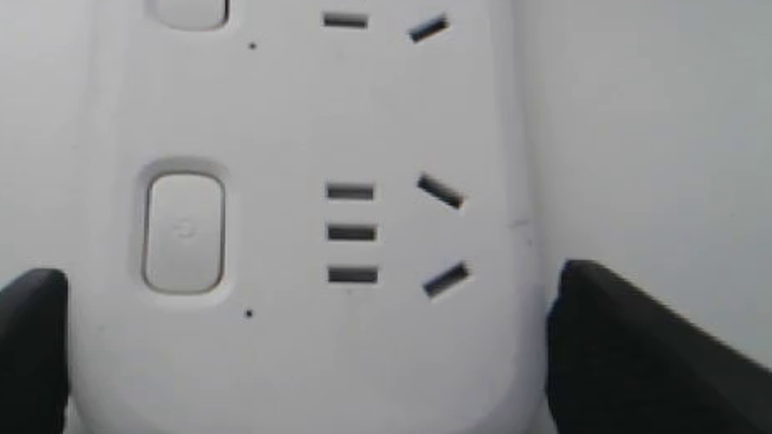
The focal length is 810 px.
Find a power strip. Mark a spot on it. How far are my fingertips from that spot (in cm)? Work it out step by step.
Where the fingertips would meet: at (314, 357), depth ≈ 12.0 cm
Power strip: at (308, 292), depth ≈ 11.7 cm
Ahead = object depth − fingertip depth = 11.7 − 12.0 = -0.3 cm
Right of the fingertips ≈ -0.1 cm
Down from the fingertips ≈ -1.0 cm
Total distance = √(ahead² + right² + down²) = √((-0.3)² + (-0.1)² + (-1.0)²) = 1.0 cm
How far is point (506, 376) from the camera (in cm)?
9.9
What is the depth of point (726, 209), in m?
0.166
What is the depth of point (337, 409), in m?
0.112
